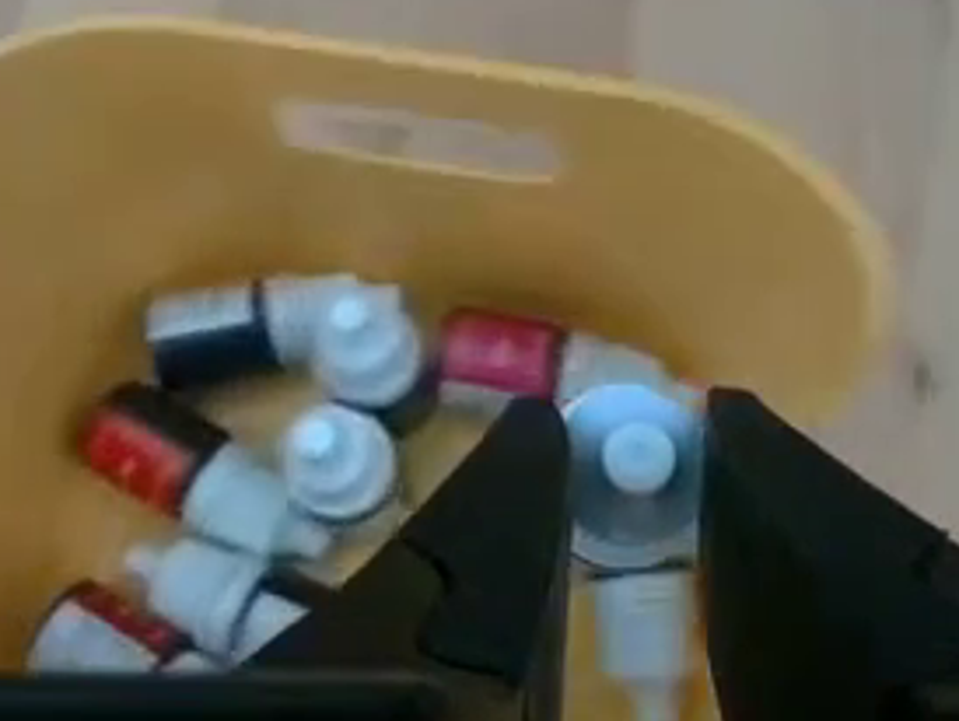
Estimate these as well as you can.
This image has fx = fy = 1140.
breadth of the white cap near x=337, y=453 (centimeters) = 1.8
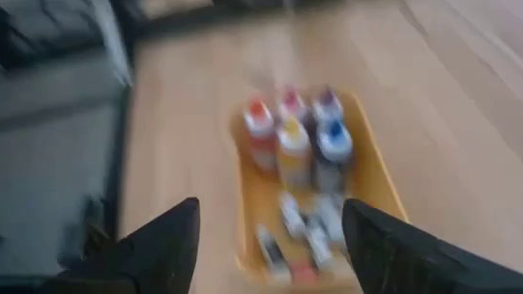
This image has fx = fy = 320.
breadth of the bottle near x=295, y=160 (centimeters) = 3.2
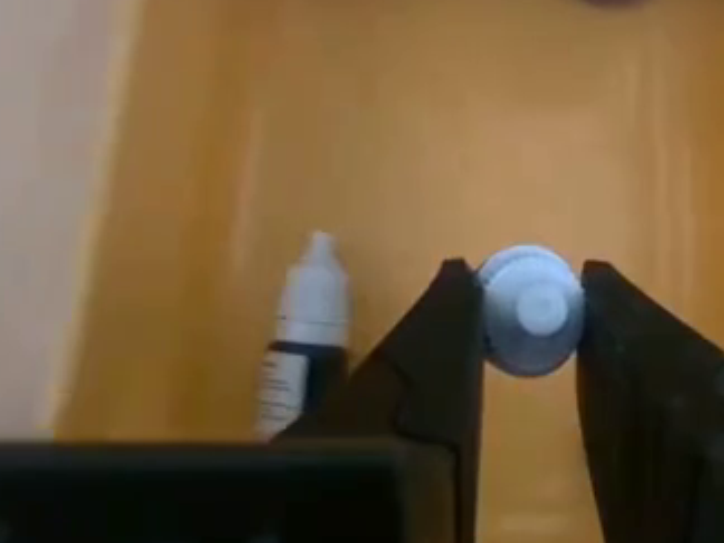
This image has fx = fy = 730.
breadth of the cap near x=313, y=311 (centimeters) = 1.4
